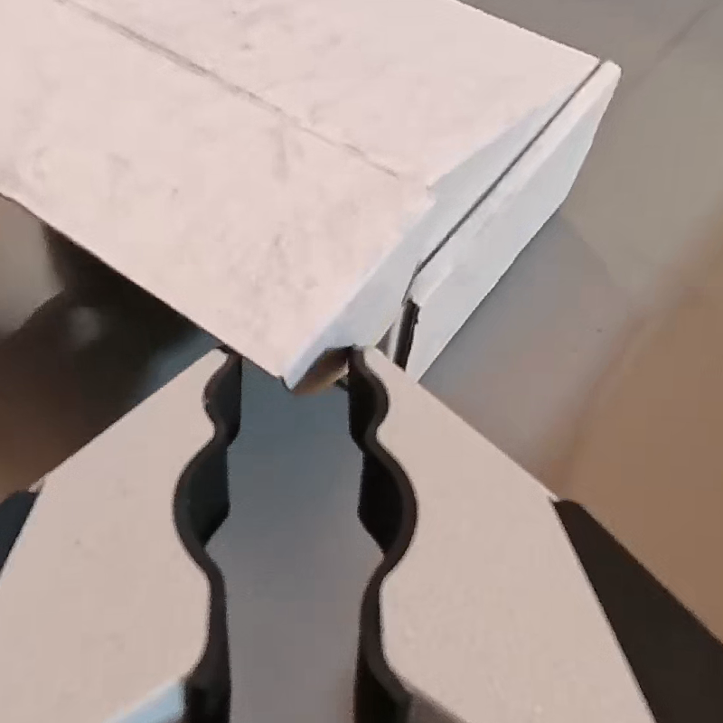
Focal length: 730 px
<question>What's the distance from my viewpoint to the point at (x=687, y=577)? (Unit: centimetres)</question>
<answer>19.4 centimetres</answer>
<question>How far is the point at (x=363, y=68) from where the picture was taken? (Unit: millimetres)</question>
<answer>176 millimetres</answer>
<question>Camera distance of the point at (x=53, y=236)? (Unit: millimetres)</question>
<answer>244 millimetres</answer>
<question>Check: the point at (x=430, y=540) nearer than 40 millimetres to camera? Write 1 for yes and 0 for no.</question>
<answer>0</answer>
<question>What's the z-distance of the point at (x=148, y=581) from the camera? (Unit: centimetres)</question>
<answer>7.8 centimetres</answer>
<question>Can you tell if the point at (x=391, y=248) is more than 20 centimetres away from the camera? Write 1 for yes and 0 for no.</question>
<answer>0</answer>
